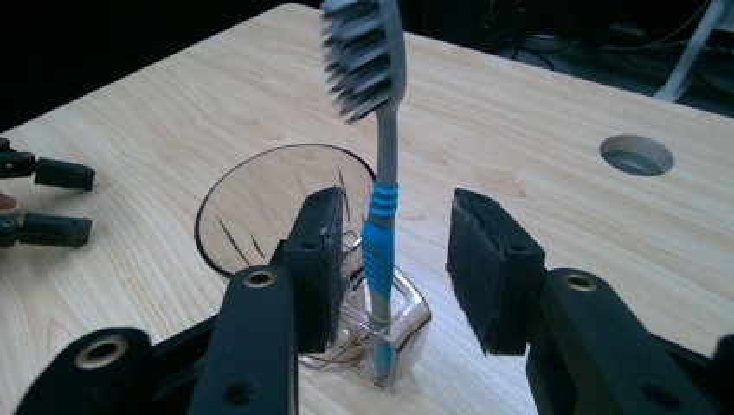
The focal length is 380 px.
Quick check: how far is the toothbrush located at (381, 215) from the mug located at (260, 208) (centimeters)?
Answer:
9.7
How far does the mug located at (260, 208) lie from the point of view of this shot (centimeters)?
Answer:
19.3
From the camera's viewpoint, is point (707, 63) closer in than the toothbrush located at (381, 215)?
Answer:
No.
Tell me the distance between the camera and point (703, 175). (Unit: centimeters)
Answer:
26.9
please estimate depth for point (539, 383)
(Unit: centimeters)
Answer:
6.9
Quick check: how far is point (539, 383) from point (707, 63) (centimeters)?
Answer:
210.3
